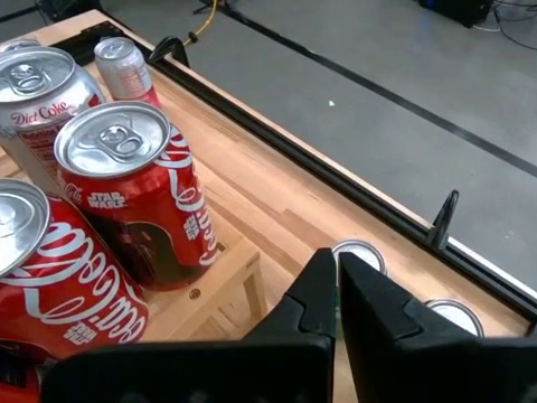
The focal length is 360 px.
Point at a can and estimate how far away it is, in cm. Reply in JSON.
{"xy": [122, 152], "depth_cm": 17.0}
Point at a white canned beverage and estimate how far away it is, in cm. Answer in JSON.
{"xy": [120, 62], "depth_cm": 51.3}
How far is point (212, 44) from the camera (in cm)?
227.9
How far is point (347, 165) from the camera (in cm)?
170.4
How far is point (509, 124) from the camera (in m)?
1.930
